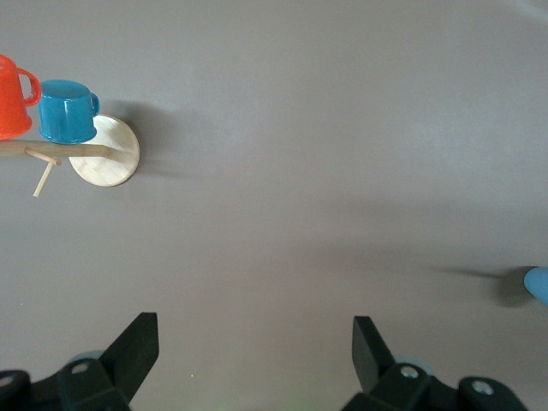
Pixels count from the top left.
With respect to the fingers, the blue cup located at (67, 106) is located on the left.
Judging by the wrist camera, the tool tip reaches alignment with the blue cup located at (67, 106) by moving up.
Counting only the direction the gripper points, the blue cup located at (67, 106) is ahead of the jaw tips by 30.4 cm.
